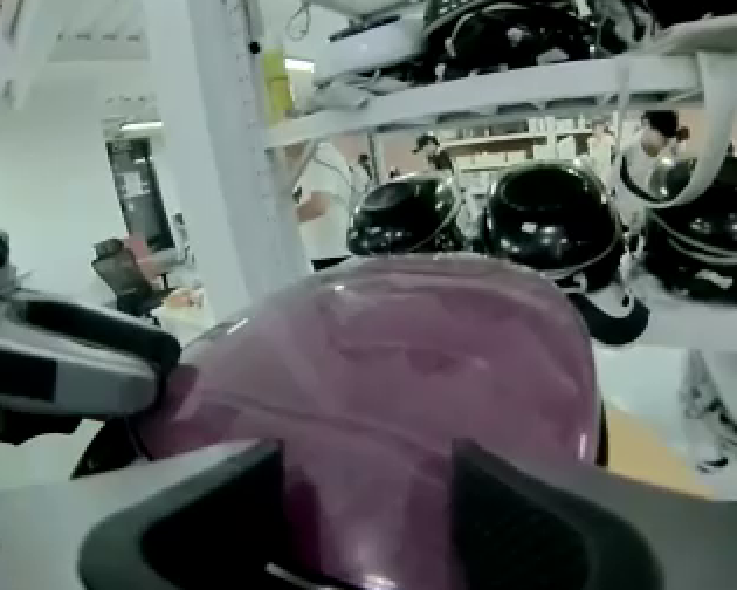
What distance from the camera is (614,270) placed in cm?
64.8

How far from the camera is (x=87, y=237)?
337.6cm

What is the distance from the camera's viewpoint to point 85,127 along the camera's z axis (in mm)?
3135

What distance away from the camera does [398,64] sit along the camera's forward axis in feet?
2.065

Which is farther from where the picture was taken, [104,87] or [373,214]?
[104,87]

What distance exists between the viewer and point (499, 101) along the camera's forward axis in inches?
19.90

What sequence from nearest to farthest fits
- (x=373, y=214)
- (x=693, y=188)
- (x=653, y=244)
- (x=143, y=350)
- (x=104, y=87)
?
(x=143, y=350), (x=693, y=188), (x=653, y=244), (x=373, y=214), (x=104, y=87)

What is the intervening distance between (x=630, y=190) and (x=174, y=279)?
450.9cm

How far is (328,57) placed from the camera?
657mm

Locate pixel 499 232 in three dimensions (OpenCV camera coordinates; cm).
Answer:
(28.2, -13.1, 72.4)

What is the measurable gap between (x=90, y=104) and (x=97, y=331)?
4766mm

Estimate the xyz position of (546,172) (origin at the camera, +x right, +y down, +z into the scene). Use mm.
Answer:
(391, -264, 696)

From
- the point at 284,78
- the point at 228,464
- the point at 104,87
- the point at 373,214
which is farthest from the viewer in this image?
the point at 104,87

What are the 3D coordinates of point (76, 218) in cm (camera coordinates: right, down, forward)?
(-328.7, -79.6, 323.9)

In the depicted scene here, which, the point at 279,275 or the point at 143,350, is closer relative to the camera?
the point at 143,350

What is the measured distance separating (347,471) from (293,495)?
19mm

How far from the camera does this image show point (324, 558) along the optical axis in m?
0.095

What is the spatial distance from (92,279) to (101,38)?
2561 millimetres

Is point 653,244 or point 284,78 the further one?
point 284,78

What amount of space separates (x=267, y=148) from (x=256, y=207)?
156mm

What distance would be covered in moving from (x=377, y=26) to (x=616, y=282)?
2.401ft

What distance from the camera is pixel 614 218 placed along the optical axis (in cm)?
63.3

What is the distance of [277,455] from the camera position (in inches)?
3.75
